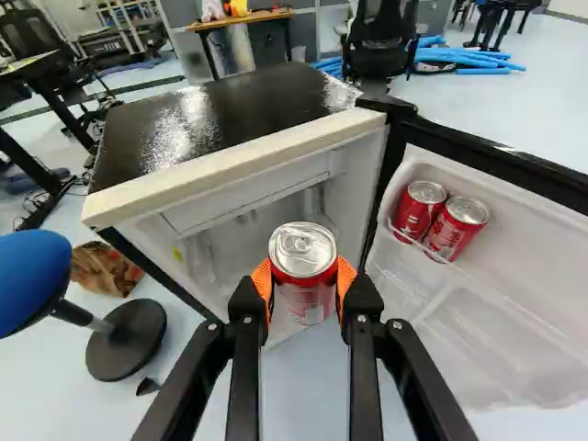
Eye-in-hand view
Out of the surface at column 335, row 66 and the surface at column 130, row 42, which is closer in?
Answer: The surface at column 335, row 66.
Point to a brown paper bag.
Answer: column 102, row 267
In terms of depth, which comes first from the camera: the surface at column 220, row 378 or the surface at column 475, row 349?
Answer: The surface at column 475, row 349.
